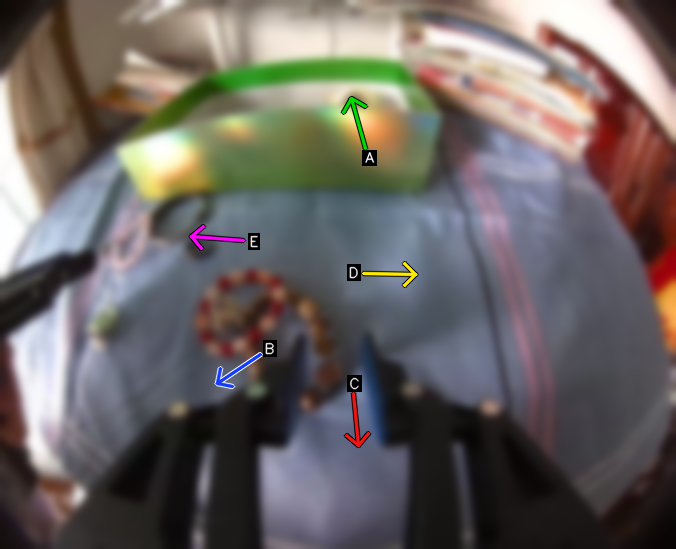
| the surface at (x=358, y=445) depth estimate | 0.107 m |
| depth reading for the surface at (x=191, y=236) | 0.185 m |
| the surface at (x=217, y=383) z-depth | 0.125 m |
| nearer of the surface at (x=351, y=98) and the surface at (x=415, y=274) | the surface at (x=415, y=274) |
